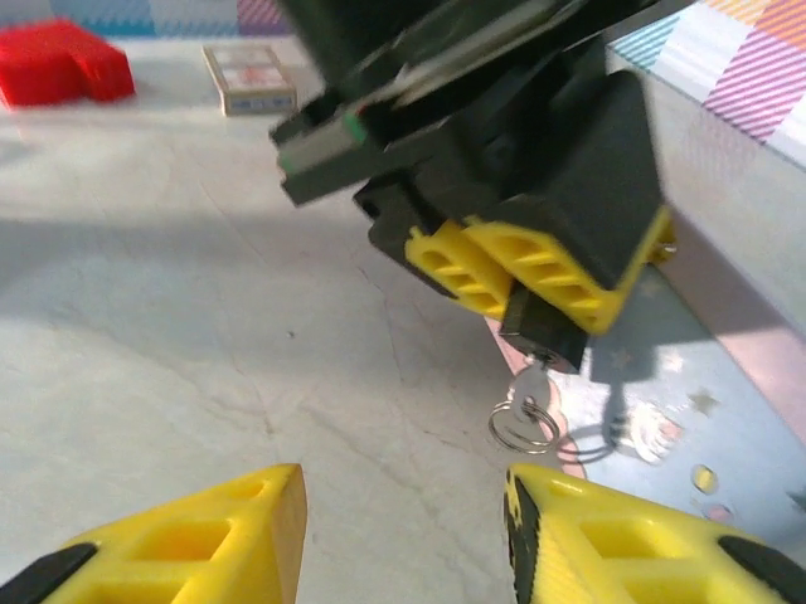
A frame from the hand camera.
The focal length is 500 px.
In order to align with the red block, should the arm translate left or right?
left
how far in front of the tool tip is the red block, along the approach
Use centimetres. No need to be exact.
32 cm
How far must I push the gripper forward so the fingertips line up with the small card box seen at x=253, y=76, in centimetres? No need to be exact.
37 cm
L/R offset to the small card box from the tips, in centimetres? No need to be exact.
left: 12 cm
